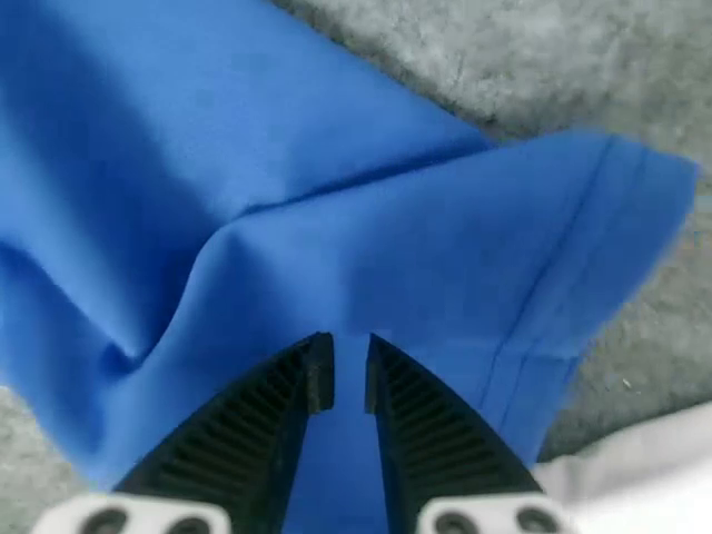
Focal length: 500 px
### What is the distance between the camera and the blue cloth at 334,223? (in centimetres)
Roughly 12.8 cm

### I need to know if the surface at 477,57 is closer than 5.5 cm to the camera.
No

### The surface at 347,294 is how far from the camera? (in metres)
Roughly 0.137 m

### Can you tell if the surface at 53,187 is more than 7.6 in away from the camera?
No

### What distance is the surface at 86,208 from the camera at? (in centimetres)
Roughly 13.2 cm

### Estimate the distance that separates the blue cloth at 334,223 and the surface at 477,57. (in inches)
Roughly 2.1 in

